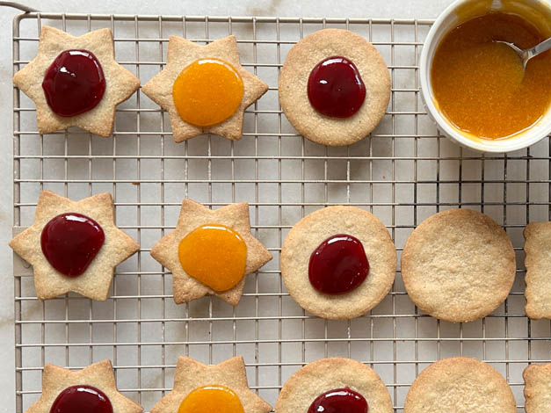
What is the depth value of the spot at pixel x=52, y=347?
0.537 meters
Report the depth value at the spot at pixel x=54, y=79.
0.511 meters
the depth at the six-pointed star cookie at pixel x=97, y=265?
0.518 meters
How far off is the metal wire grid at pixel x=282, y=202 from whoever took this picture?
0.539 meters
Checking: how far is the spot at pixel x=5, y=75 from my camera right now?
0.537 meters
